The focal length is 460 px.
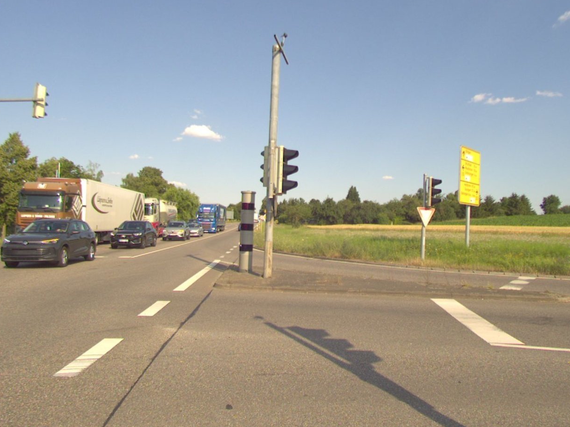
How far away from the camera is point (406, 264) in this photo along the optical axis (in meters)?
19.0

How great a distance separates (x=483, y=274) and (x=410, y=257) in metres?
4.26

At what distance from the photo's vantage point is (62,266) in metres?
16.1

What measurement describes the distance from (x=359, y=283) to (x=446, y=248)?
10356 millimetres

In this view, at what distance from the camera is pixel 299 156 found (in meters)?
11.3

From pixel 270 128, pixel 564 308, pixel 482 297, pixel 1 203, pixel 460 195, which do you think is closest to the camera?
pixel 564 308

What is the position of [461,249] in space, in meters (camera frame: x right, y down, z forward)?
(7.83, 1.54, 20.47)

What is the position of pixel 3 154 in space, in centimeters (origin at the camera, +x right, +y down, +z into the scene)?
(-2548, -517, 4240)

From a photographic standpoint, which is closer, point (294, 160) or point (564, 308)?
point (564, 308)

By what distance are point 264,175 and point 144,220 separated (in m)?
32.2

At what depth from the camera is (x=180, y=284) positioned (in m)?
12.2

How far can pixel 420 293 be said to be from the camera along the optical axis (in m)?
10.5

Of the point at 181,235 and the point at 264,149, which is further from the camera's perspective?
the point at 181,235

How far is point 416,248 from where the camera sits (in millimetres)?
21568

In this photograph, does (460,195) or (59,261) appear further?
(460,195)

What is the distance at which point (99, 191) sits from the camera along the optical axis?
29.6 meters

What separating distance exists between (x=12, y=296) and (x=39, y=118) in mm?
8775

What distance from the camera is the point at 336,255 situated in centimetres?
2134

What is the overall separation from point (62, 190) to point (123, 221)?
1014 centimetres

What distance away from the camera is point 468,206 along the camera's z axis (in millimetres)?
20525

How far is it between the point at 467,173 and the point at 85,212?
21.0 m

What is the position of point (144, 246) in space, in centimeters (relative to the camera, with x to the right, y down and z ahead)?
(-822, 189, 2735)

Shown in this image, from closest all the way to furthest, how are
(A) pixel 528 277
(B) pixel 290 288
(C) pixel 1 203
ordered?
(B) pixel 290 288, (A) pixel 528 277, (C) pixel 1 203
